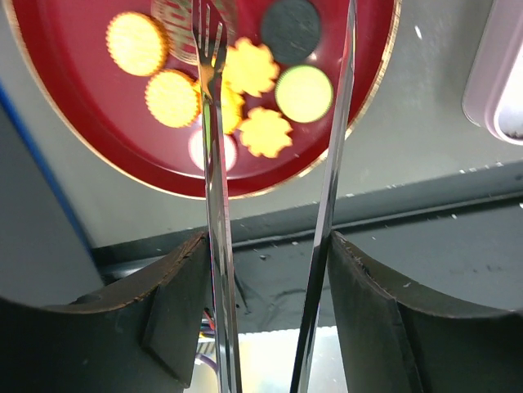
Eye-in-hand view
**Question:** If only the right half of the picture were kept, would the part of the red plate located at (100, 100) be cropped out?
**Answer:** yes

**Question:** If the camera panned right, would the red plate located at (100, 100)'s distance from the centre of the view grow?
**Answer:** yes

